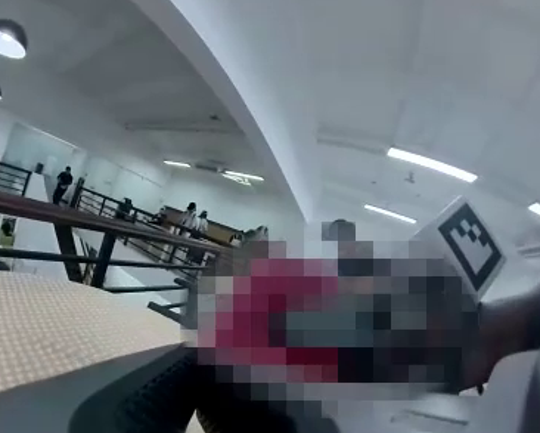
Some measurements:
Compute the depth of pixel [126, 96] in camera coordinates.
around 4659 mm
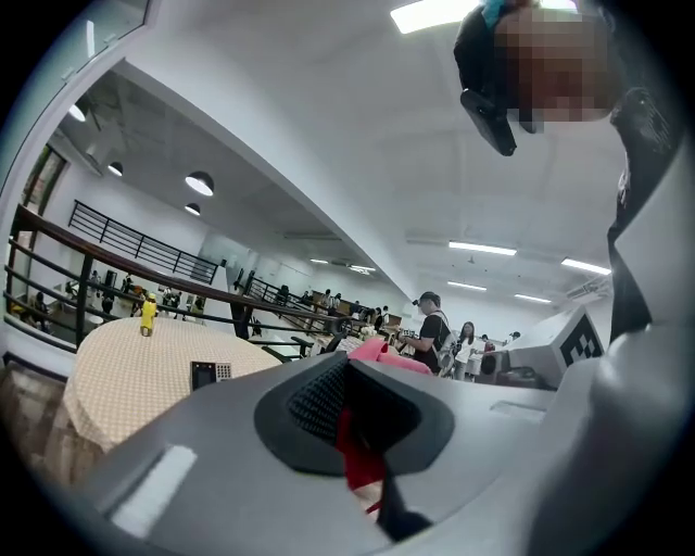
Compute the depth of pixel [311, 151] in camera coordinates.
around 1714 mm
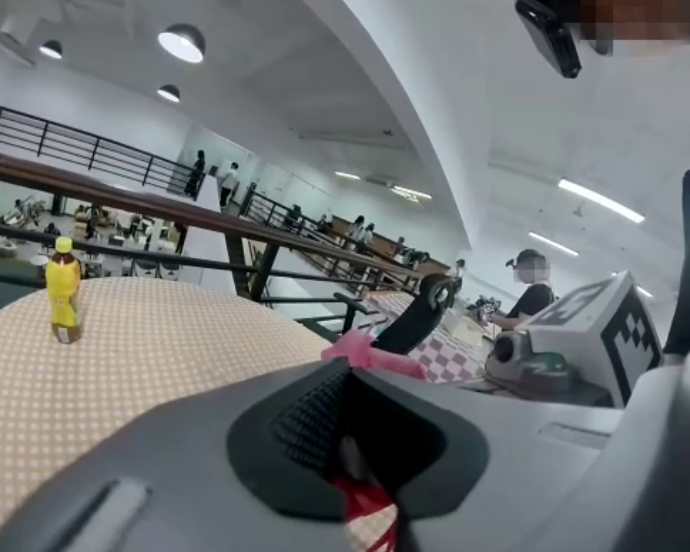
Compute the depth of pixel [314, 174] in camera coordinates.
around 6658 mm
